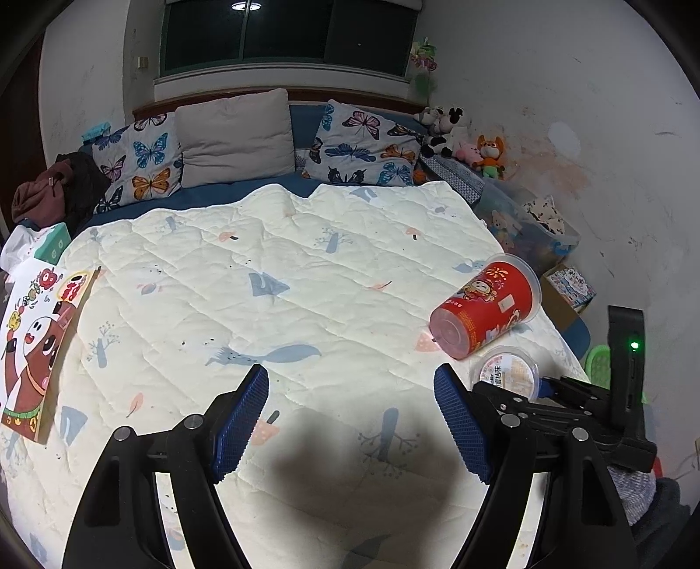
Seen from the camera, of the cup at (484,314) and point (403,319) the further one is point (403,319).
The estimated depth of point (532,349) from the camera is 0.282 metres.
The 3D distance between point (546,167) and the cup at (484,314) comes to 1.207 metres.
